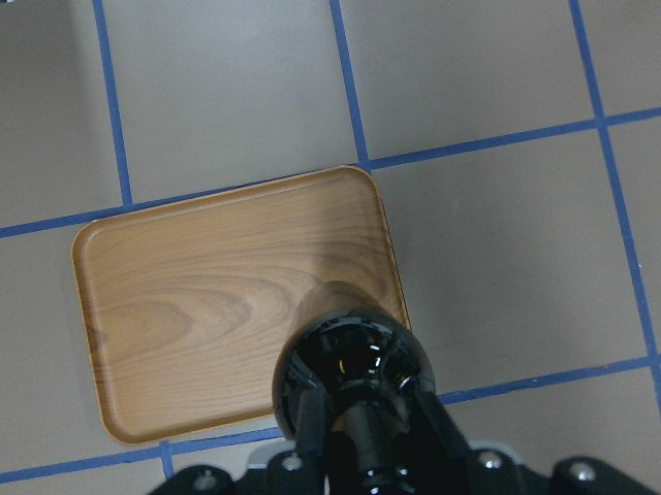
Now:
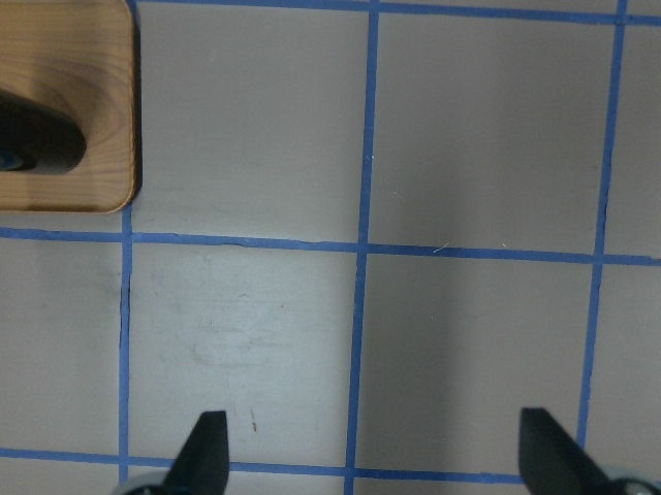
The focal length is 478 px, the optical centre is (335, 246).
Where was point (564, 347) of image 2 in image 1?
out of view
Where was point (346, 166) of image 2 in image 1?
[615, 280]
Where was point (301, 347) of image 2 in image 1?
hidden
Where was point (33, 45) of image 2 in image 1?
[280, 234]
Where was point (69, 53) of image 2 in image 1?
[318, 233]
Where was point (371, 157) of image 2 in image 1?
[637, 265]
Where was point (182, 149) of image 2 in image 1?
[448, 301]
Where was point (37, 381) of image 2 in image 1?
out of view
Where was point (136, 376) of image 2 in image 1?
out of view
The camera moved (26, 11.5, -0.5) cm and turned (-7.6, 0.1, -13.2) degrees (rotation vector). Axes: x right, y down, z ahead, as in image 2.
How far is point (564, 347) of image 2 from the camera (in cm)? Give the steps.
In image 1: out of view, so can't triangulate
Depth ≈ 49.6 cm
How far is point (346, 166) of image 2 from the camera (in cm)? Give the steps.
In image 1: (615, 280)
Lens distortion: small
Corrected for the turn = (615, 280) rotated by (7.6, -0.1, 13.2) degrees = (603, 279)
Parallax in x = 603 − 346 = 257 px
Pixels from centre = 603 − 335 = 268 px
Depth = (focal length × move right − pixels from centre × move ahead) ÷ parallax = (478 × 26 − 268 × (-0.5)) ÷ 257 = (12428 − (-134)) ÷ 257 = 12562 ÷ 257 = 48.9 cm
